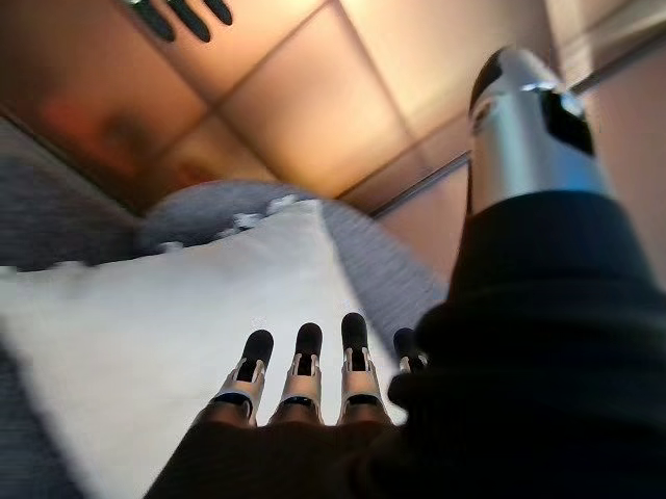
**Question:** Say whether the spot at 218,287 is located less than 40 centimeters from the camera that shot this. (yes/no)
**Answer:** yes

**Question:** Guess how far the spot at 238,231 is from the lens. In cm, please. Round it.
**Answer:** 47 centimeters

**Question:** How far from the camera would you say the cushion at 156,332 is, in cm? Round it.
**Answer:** 27 centimeters

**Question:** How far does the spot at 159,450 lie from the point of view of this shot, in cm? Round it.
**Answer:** 26 centimeters

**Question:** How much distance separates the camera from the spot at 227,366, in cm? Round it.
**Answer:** 29 centimeters

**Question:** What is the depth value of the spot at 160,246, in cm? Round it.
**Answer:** 46 centimeters

